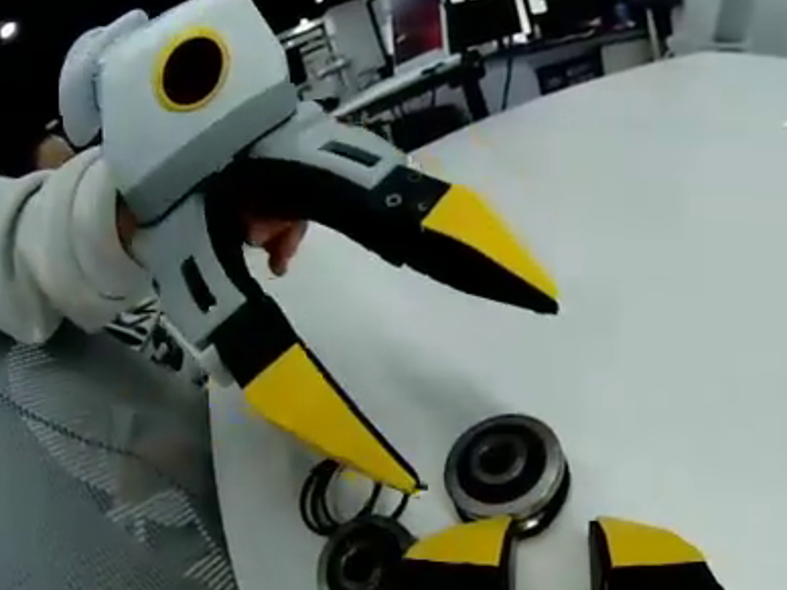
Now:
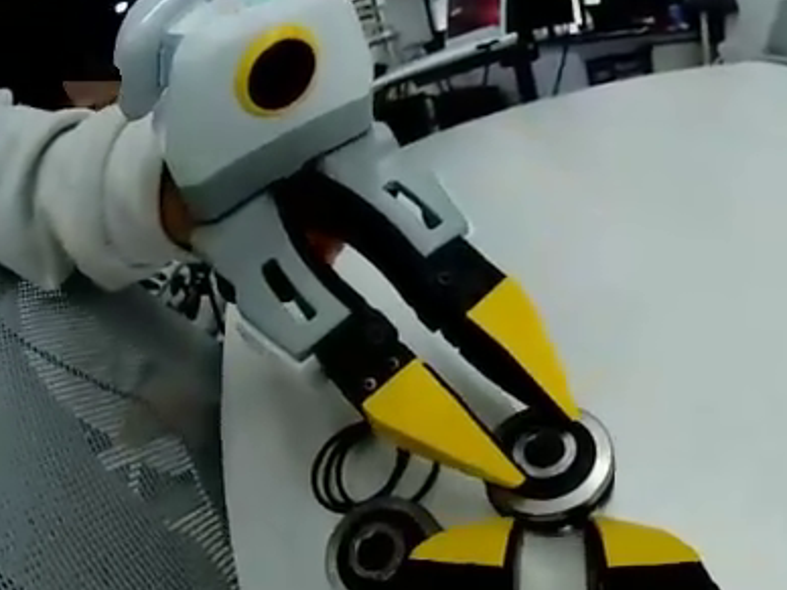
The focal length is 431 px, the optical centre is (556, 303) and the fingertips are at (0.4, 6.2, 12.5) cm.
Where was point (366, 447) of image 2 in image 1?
[343, 473]
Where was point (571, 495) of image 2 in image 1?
[524, 498]
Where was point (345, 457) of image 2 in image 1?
[328, 484]
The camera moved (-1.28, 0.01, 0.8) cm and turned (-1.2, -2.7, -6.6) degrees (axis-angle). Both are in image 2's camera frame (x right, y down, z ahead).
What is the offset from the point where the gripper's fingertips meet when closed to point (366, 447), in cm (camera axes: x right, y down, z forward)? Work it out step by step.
In image 1: (343, 473)
Lens distortion: too large to triangulate
Depth by eye ≈ 16.0 cm
Right of the camera ≈ -7.9 cm
Down from the camera ≈ 6.0 cm
From the fingertips = (right, down, depth) - fingertips = (-7.9, 6.0, 16.0) - (0.4, 6.2, 12.5) = (-8.3, -0.2, 3.5) cm
Would the fingertips close on that exact spot? no
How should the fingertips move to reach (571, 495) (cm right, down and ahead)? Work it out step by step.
In image 1: (524, 498)
Lens distortion: too large to triangulate
Depth by eye ≈ 11.7 cm
Right of the camera ≈ 0.4 cm
Down from the camera ≈ 5.6 cm
From the fingertips = (right, down, depth) - fingertips = (0.4, 5.6, 11.7) - (0.4, 6.2, 12.5) = (0.0, -0.6, -0.8) cm
Would the fingertips close on that exact spot? yes
